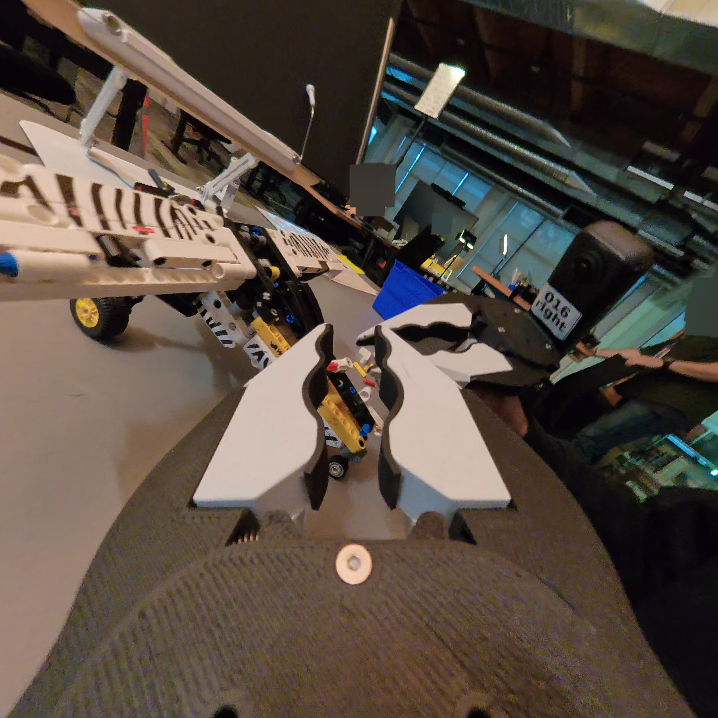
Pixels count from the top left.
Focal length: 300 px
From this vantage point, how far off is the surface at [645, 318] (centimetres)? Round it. 467 centimetres
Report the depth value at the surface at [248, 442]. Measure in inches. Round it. 3 inches
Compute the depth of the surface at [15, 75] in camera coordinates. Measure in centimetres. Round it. 124 centimetres
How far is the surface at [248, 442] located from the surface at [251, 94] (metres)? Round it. 0.41 metres
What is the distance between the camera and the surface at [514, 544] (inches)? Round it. 2 inches
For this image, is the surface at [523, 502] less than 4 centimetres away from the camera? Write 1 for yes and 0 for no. 0
